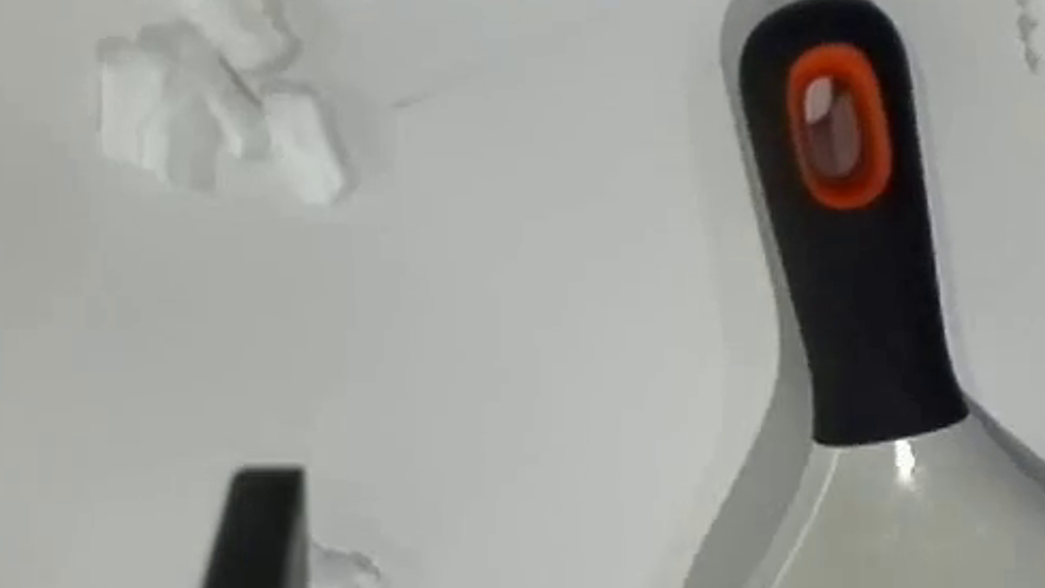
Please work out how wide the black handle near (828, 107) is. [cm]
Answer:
3.5 cm
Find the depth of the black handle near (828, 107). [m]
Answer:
0.348 m
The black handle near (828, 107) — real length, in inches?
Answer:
4.1 in
